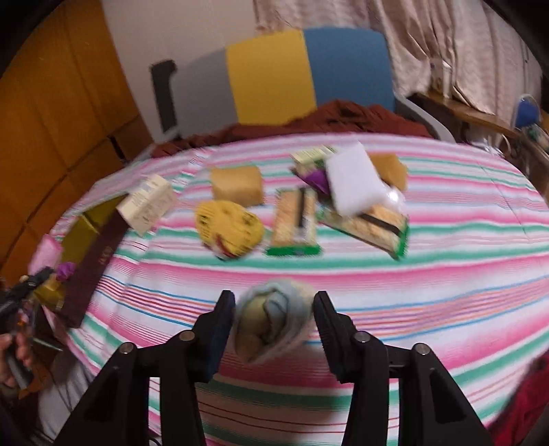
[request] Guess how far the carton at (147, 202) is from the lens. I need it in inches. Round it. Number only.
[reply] 11
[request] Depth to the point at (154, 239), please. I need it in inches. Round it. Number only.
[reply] 11
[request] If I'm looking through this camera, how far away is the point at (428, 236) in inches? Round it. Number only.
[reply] 8
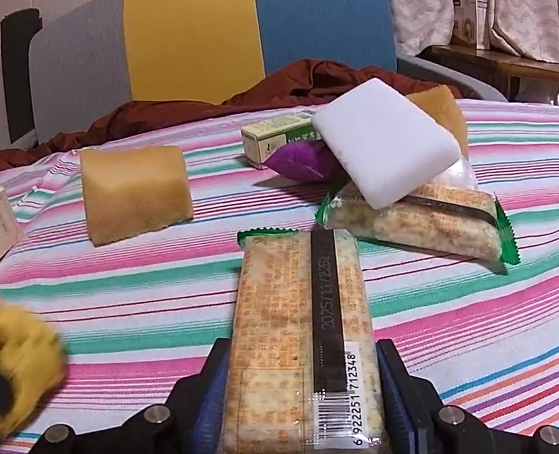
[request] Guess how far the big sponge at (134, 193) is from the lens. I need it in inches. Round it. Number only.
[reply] 8
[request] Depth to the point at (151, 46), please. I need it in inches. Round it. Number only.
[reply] 32
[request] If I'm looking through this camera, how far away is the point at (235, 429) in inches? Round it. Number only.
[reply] 3
